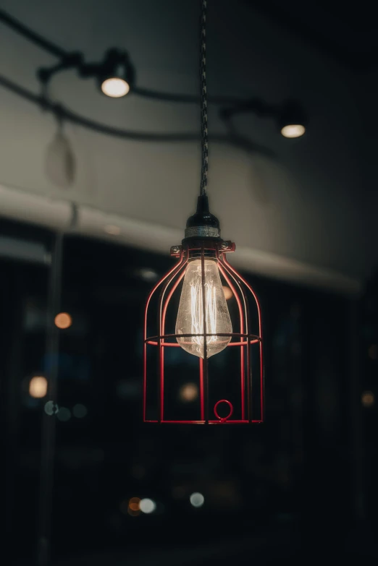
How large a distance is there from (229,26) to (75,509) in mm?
2161

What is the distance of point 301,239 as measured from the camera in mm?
3113

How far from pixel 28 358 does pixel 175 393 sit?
0.66m

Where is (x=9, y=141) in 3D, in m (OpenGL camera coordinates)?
(-0.58, 0.46, -2.01)

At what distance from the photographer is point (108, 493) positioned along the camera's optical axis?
85.7 inches

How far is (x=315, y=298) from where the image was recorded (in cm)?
317

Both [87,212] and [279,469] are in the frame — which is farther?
[279,469]

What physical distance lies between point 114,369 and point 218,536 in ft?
2.84

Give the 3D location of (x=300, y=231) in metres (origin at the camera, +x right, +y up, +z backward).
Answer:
(0.55, 0.26, -3.11)

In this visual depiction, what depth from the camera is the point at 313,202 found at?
10.5 feet

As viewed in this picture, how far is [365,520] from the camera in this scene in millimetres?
3154

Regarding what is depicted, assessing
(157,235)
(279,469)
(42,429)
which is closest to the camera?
(42,429)

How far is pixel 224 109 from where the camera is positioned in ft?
9.07

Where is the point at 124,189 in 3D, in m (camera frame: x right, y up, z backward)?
(-0.24, 0.35, -2.35)

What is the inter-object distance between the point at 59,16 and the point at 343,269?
1940mm

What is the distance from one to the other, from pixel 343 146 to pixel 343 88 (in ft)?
1.13

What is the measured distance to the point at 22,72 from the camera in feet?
6.81

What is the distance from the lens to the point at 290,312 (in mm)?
3033

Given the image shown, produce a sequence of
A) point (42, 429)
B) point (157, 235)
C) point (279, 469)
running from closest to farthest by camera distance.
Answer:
1. point (42, 429)
2. point (157, 235)
3. point (279, 469)

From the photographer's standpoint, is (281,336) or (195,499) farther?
(281,336)

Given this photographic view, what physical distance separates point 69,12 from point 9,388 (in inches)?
52.9

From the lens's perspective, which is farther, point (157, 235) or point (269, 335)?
point (269, 335)

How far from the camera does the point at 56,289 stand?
210 cm
